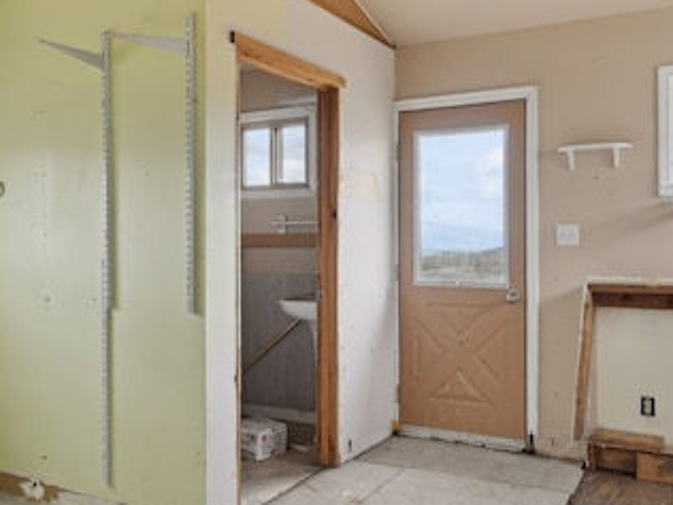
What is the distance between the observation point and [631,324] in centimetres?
336

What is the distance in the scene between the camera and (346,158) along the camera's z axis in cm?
359

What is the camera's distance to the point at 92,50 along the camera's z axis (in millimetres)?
2956

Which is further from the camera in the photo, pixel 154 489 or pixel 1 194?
pixel 1 194

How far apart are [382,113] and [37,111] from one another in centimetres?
188

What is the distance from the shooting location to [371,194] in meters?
3.81

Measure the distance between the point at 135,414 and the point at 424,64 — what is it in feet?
8.74

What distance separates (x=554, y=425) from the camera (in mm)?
3574

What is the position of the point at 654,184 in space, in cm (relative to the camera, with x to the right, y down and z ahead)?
(175, -37, 330)

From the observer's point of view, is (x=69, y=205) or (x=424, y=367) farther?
(x=424, y=367)

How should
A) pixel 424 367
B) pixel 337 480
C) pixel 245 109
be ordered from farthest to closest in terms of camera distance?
pixel 245 109
pixel 424 367
pixel 337 480

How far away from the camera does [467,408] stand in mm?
3841

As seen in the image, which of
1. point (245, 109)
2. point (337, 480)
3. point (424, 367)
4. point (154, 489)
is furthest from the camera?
point (245, 109)

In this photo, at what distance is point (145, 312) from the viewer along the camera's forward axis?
2.78 meters

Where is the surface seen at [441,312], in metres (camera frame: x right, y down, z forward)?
(0.68, 0.38, 3.91)

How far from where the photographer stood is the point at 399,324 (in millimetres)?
4061

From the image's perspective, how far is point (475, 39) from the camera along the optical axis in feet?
12.6

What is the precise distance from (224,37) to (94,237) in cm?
106

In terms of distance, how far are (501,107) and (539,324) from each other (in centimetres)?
133

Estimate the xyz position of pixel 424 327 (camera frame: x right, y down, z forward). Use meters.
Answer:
(0.58, 0.48, 3.97)

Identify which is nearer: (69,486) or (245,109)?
(69,486)

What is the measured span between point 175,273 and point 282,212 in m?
1.91

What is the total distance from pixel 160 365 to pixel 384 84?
223 cm
